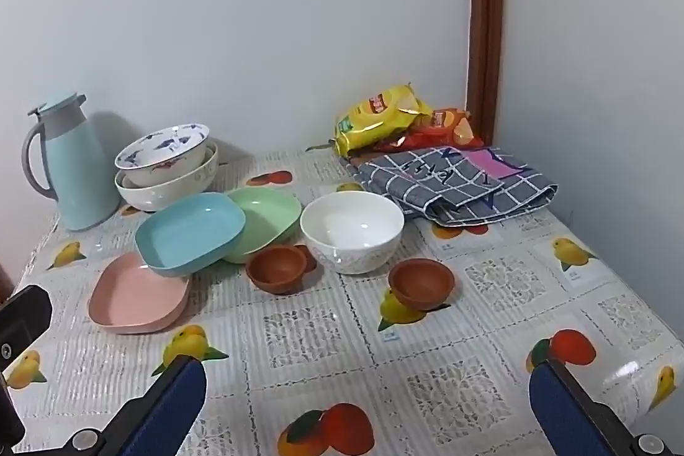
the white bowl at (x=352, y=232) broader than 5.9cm Yes
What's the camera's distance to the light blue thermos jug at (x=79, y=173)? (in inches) Along the camera's viewing axis, the light blue thermos jug at (x=79, y=173) is 20.0in out.
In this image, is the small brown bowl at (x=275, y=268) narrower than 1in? No
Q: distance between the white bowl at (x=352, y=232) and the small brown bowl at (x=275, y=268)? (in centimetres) The small brown bowl at (x=275, y=268) lies at a distance from the white bowl at (x=352, y=232) of about 11.0cm.
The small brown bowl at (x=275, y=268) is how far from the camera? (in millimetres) The range from the camera to the small brown bowl at (x=275, y=268) is 450mm.
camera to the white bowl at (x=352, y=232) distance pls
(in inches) Relative to the camera, the white bowl at (x=352, y=232) sits at a depth of 19.5in.
